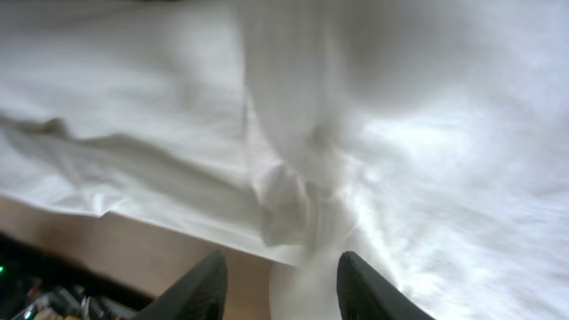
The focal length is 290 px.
- Looking at this photo, what's the depth of point 180,263? Roughly is fine. Write numbers in words.
- twenty-seven centimetres
- Say how far point 52,216 is from point 308,135. Roughly is fine. Write numbers in words.
- thirty-two centimetres
- distance camera point 100,105
Roughly is fine. Write numbers in words.
- sixteen centimetres
- Work out how far point 336,40 is from the camera's viewpoint. Roughly is fine. Write numbers in words.
- ten centimetres
- Find the depth of point 107,107. Roughly is fine. Write numbers in words.
- sixteen centimetres
